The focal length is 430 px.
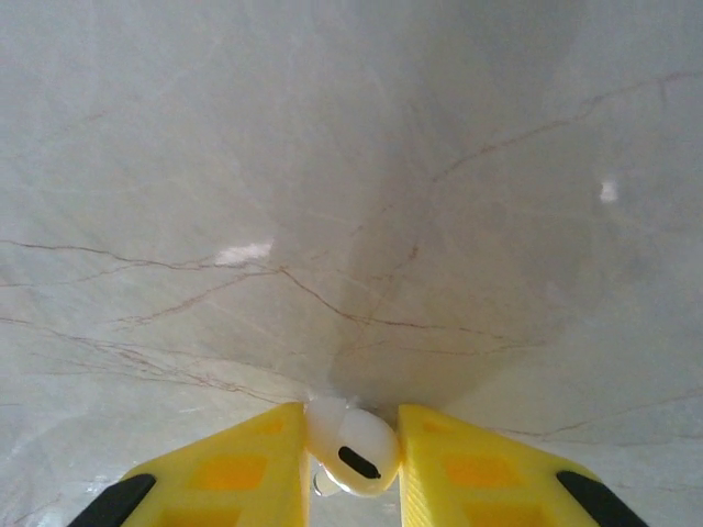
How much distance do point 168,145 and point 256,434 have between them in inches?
2.02

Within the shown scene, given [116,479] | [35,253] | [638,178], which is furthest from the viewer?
[116,479]

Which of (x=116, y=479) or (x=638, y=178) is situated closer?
(x=638, y=178)

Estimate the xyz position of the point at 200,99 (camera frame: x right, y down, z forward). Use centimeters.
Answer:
(-2.1, -2.4, 6.3)

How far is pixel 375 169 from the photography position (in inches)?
2.50

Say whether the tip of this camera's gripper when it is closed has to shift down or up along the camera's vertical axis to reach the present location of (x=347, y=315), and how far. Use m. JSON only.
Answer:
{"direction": "up", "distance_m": 0.026}

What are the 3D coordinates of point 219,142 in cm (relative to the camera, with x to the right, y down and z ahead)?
(-2.0, -1.9, 6.6)

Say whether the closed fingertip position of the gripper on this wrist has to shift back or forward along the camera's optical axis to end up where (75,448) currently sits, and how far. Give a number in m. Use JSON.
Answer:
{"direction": "forward", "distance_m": 0.038}

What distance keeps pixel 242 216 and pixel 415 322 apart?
0.117 ft

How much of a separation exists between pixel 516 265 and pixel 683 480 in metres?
0.063

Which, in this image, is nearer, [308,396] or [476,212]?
[476,212]

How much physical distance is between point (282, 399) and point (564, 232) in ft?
0.222

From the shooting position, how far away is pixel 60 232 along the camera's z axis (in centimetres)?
8.3

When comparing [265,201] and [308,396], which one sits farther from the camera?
[308,396]

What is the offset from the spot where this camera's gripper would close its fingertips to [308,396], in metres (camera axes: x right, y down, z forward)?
(-0.010, -0.006, 0.002)

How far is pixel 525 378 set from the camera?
0.263ft

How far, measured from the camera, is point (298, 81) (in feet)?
0.193

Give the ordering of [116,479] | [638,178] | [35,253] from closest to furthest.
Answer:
1. [638,178]
2. [35,253]
3. [116,479]

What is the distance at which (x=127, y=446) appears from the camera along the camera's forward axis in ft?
0.405

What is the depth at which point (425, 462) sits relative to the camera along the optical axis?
66 millimetres

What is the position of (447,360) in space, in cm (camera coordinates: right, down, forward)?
(1.9, 1.8, 8.1)

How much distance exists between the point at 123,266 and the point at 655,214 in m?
0.090

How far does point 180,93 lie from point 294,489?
0.062 metres

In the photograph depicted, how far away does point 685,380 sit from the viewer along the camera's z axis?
7.3 cm

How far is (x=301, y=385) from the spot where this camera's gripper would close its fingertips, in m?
0.014

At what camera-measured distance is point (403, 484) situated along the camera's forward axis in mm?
82

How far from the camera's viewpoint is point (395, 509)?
11.4 cm
